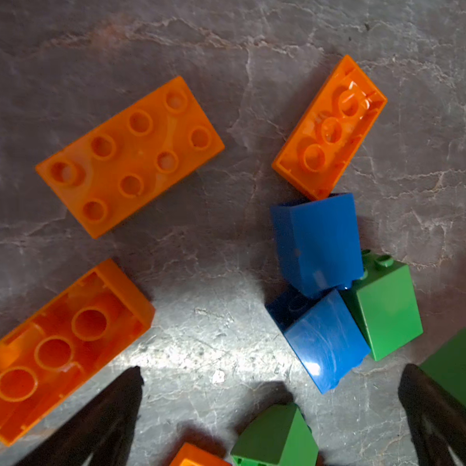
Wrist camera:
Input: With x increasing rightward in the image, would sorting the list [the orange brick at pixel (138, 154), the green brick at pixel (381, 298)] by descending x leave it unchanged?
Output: No
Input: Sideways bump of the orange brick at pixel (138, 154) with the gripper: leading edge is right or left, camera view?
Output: Left
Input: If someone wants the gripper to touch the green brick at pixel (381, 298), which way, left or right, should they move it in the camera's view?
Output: Right
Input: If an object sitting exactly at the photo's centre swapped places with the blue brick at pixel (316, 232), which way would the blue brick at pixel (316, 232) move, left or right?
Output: Left
